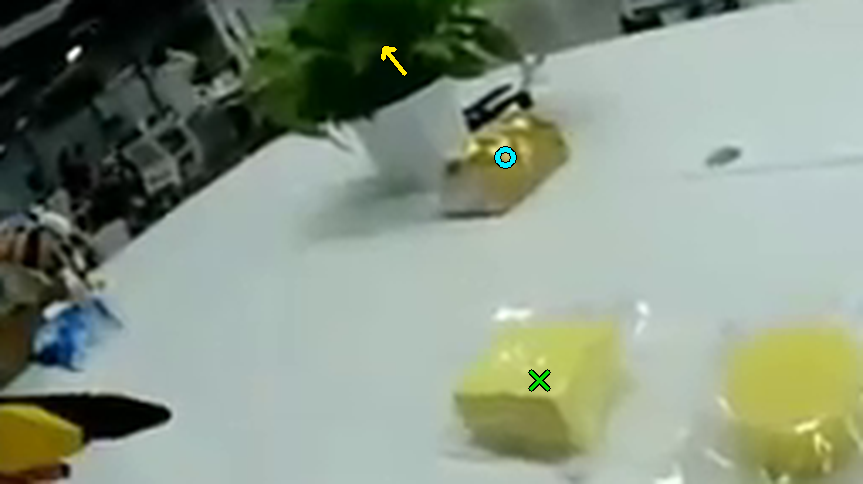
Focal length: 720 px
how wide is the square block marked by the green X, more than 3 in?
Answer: Yes
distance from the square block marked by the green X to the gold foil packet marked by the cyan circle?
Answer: 16.0 in
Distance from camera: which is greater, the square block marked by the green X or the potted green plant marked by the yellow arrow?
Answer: The potted green plant
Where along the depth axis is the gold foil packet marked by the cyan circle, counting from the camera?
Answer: 30.4 in
